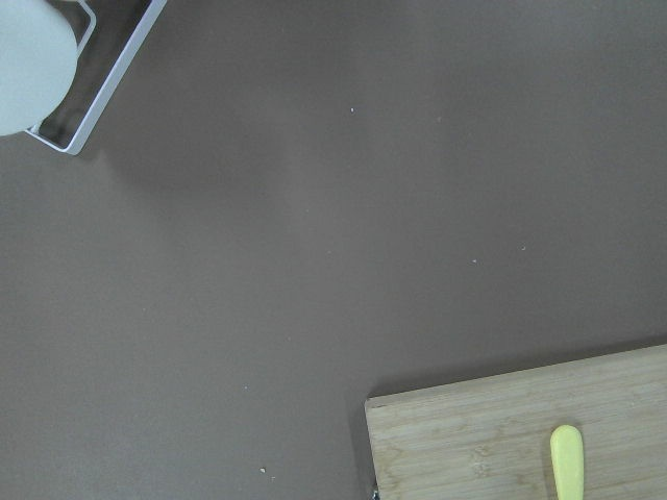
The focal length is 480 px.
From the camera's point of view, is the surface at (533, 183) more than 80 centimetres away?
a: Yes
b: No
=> b
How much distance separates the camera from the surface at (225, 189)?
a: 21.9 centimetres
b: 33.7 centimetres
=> b
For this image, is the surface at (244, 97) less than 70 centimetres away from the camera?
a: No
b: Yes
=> b
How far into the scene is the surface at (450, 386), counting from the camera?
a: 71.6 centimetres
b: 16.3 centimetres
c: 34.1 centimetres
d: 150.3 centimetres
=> c
